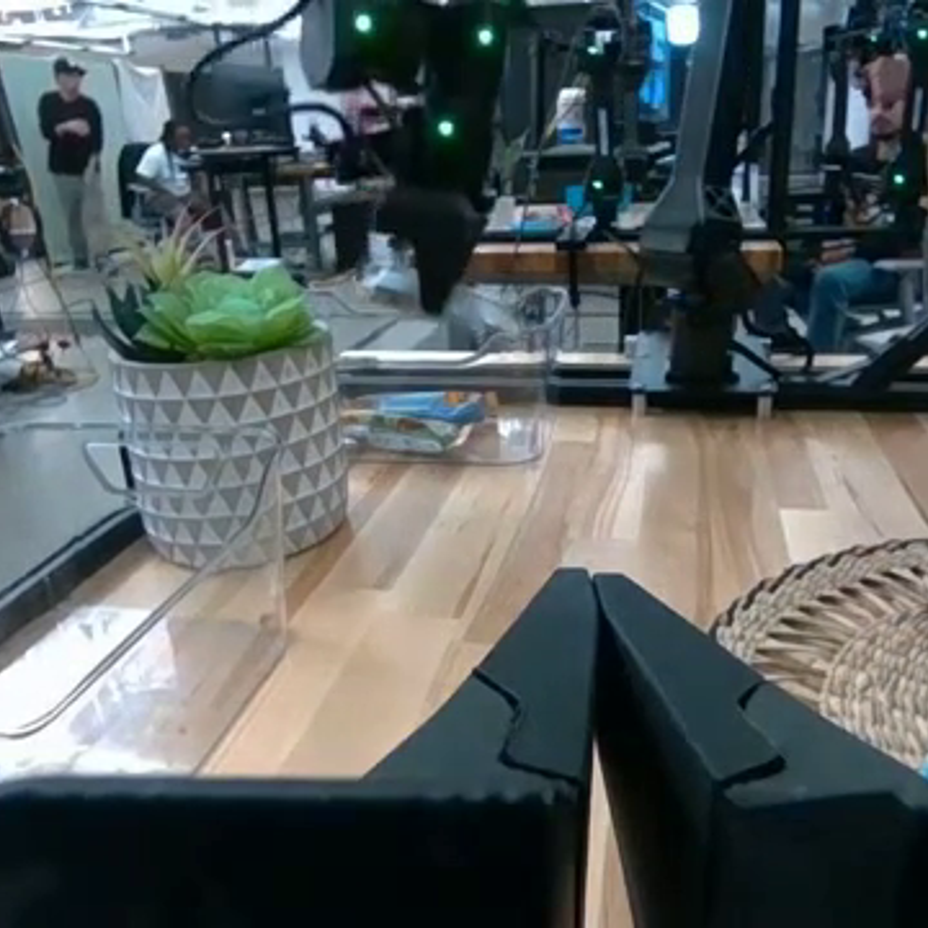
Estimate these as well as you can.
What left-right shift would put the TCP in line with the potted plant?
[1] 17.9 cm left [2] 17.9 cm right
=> 1
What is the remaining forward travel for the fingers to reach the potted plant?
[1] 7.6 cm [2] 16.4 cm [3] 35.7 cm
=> 3
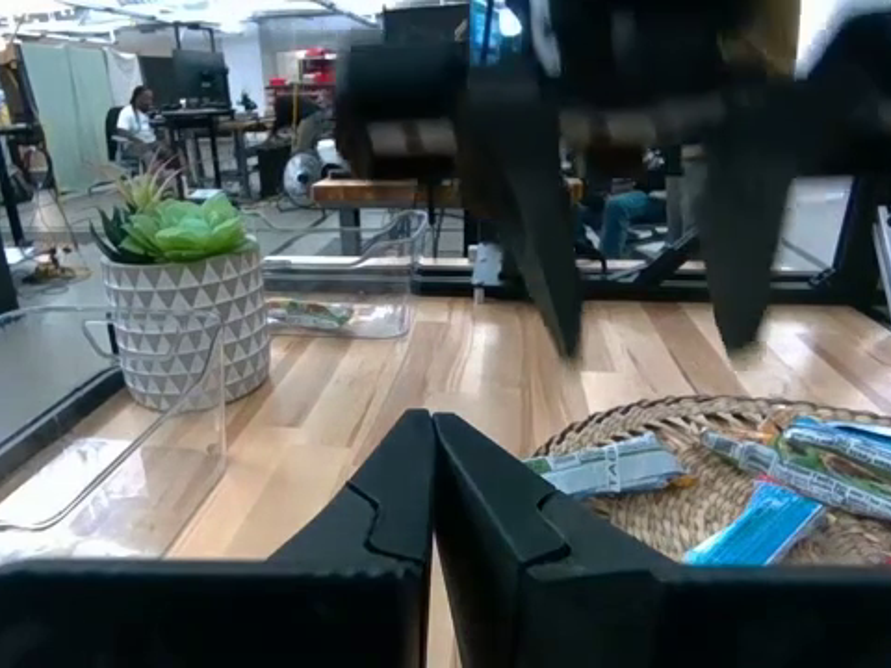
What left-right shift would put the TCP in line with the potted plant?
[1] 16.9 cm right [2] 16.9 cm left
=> 2
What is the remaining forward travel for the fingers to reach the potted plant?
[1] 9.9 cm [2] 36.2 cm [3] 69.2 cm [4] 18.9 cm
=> 2
